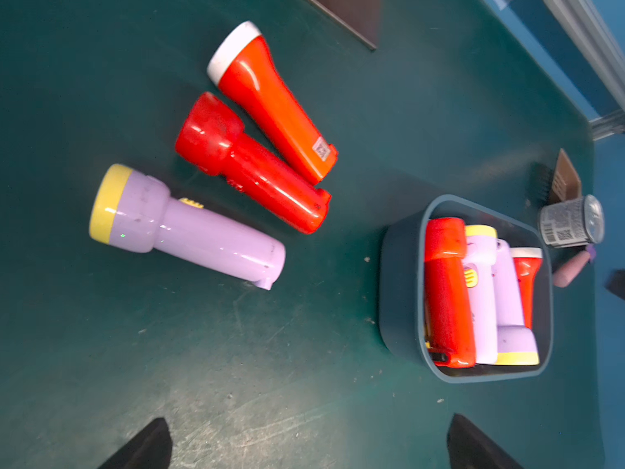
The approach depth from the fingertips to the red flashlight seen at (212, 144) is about 13.3 centimeters.
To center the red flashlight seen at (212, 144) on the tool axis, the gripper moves 6.4 centimeters to the left and 6.7 centimeters up.
